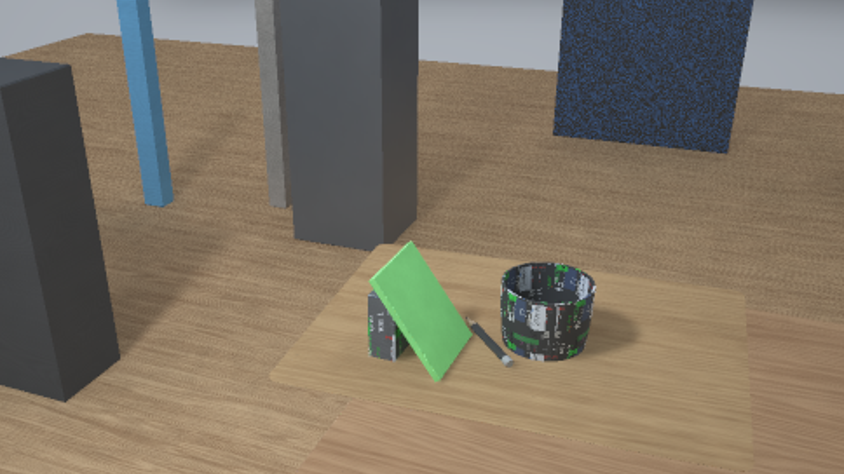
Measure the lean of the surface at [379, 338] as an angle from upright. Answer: 0°
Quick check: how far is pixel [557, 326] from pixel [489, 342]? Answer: 8 cm
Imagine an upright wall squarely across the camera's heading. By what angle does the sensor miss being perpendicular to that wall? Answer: 66°
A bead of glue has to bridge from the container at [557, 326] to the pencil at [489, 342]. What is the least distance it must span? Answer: 1 cm
